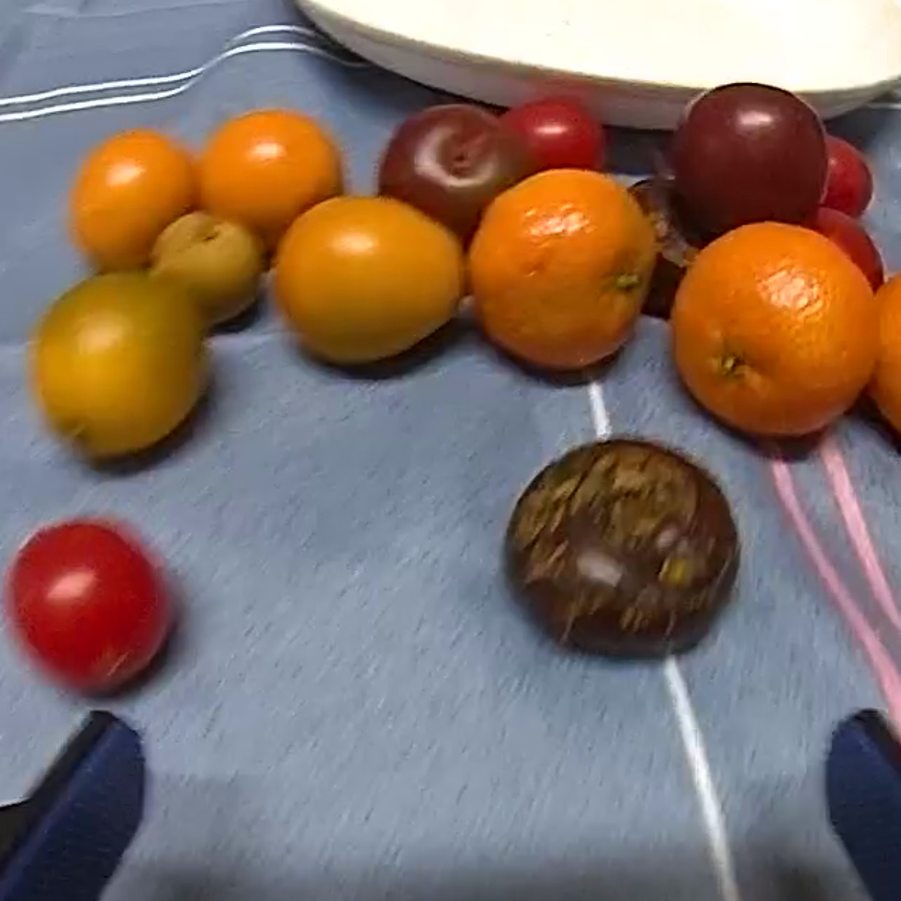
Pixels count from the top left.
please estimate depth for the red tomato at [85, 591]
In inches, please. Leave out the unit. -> 5.2
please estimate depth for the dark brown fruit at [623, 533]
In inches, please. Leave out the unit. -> 5.7
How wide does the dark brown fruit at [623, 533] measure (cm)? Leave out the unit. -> 4.1
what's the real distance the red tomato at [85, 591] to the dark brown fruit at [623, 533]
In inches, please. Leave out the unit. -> 3.6
